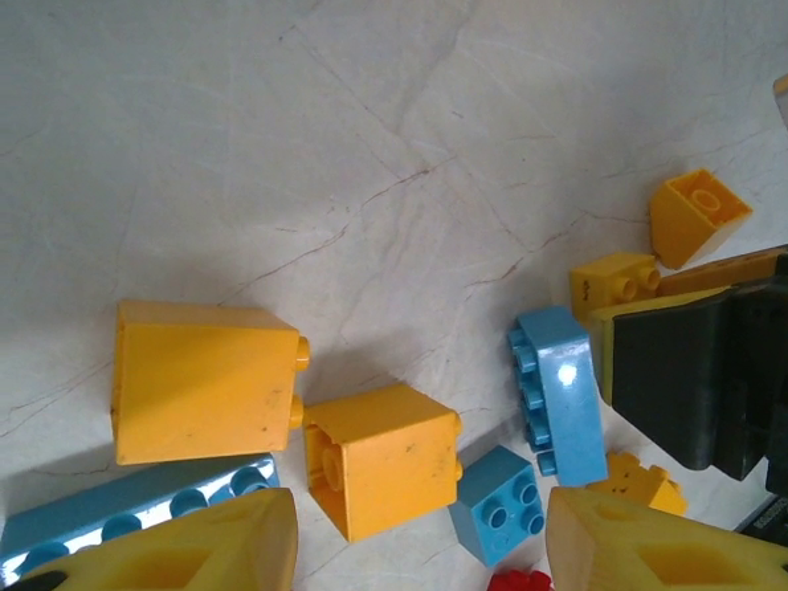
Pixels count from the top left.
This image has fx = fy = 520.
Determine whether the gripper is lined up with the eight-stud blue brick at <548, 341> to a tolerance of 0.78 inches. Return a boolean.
false
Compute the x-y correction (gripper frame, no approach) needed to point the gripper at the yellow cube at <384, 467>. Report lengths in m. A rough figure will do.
0.01 metres left, then 0.03 metres down
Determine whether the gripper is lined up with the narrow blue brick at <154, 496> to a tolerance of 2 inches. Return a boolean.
false
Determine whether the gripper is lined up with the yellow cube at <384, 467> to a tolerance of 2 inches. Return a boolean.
true
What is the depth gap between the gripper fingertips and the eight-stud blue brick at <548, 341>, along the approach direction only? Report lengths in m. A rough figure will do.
0.09 metres
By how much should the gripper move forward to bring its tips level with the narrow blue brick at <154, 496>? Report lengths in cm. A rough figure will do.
3 centimetres
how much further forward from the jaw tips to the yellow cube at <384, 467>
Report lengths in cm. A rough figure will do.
5 centimetres
